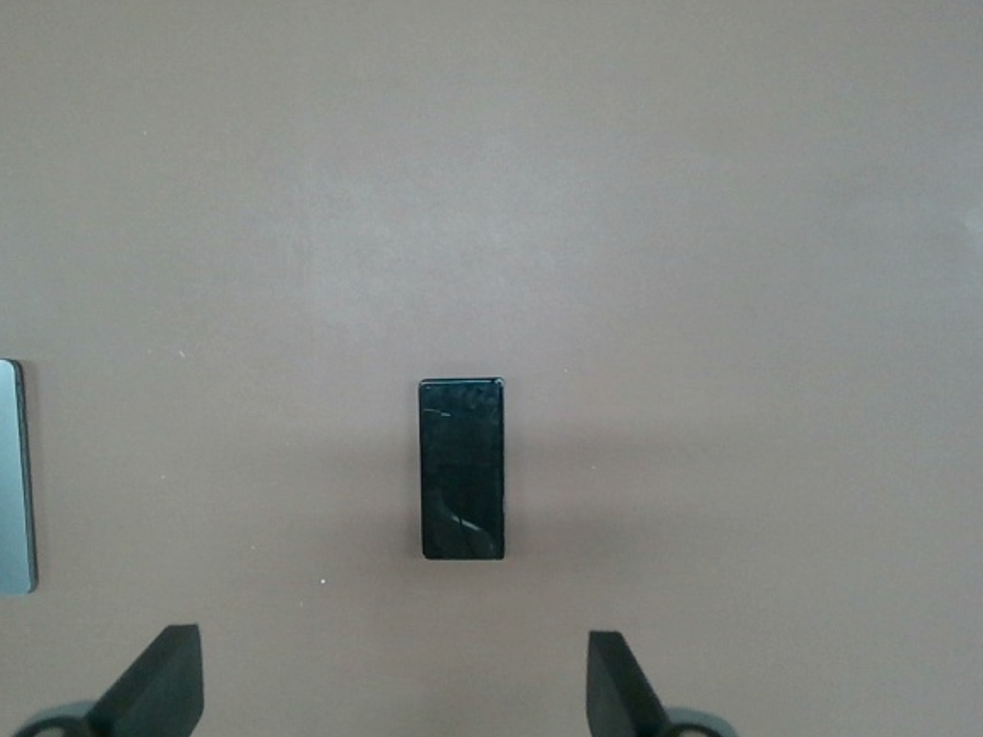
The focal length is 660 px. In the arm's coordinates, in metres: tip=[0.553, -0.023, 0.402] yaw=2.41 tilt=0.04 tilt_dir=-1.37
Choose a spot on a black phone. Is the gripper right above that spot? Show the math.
Black phone: at (460, 411)
Going straight down, the gripper lands at: (443, 435)
Offset right in the image: about 0.015 m
Offset up in the image: about 0.020 m
Image right, in the arm's axes = (cos(yaw), sin(yaw)) = (cos(2.41), sin(2.41)) = (-0.744, 0.668)
Image up, in the arm's axes = (-sin(yaw), cos(yaw)) = (-0.668, -0.744)
Move = offset right * image right + offset up * image up = 0.015 * (-0.744, 0.668) + 0.020 * (-0.668, -0.744) = (-0.025, -0.005) m
New position = tip + move = (0.553, -0.023) + (-0.025, -0.005) = (0.528, -0.028) m
Length of the move = sqrt((-0.025)^2 + (-0.005)^2) = 0.025 m
Lined up (within 0.02 m)? 0.025 >= 0.02, so no
